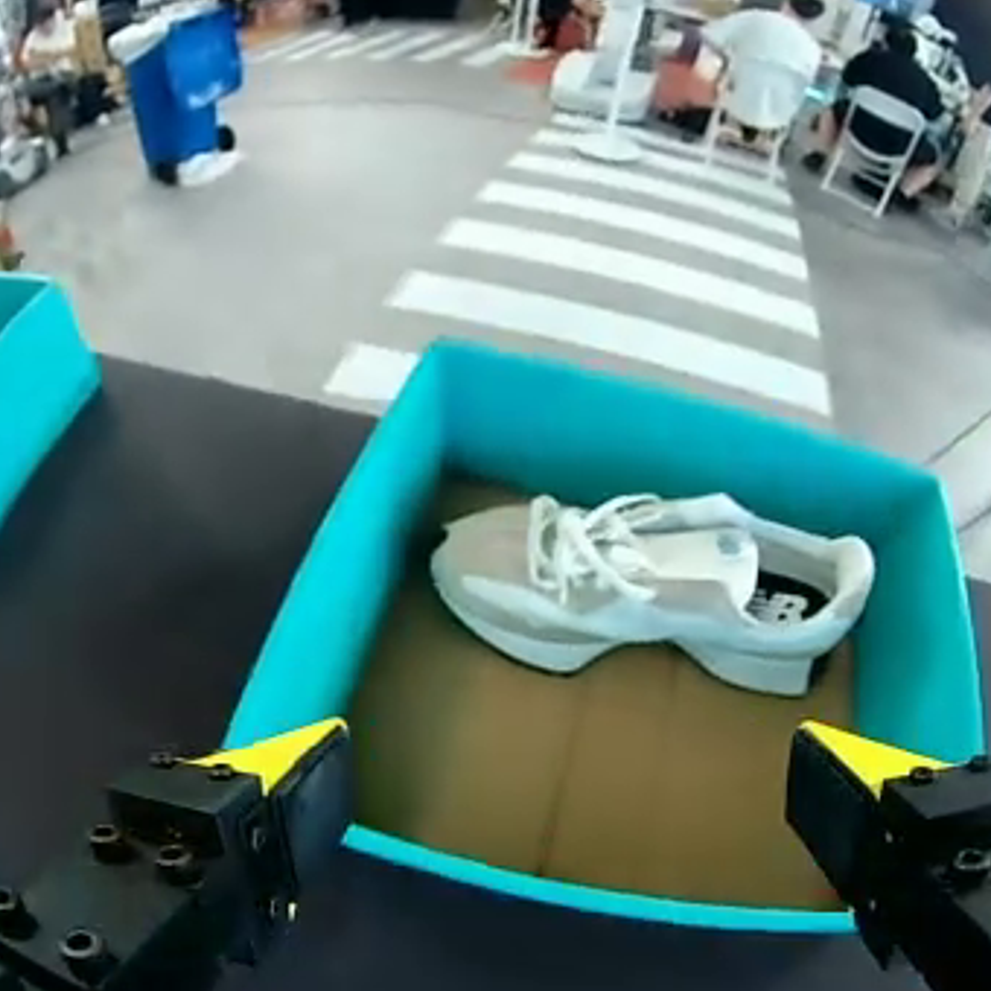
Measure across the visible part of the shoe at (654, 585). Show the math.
True span ≈ 26.9 cm
Endpoints: (431, 563), (861, 607)
Span in the image = √((861 - 431)² + (607 - 563)²) = 432 px
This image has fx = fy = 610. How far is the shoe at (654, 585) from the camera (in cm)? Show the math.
Depth = focal length · true span / span in the image = 610 · 26.9 / 432 = 38.0 cm
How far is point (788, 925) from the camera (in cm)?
21.0
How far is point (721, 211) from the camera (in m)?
2.659
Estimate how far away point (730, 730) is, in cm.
39.7
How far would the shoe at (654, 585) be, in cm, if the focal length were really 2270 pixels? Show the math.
Depth = focal length · true span / span in the image = 2270 · 26.9 / 432 = 141.3 cm
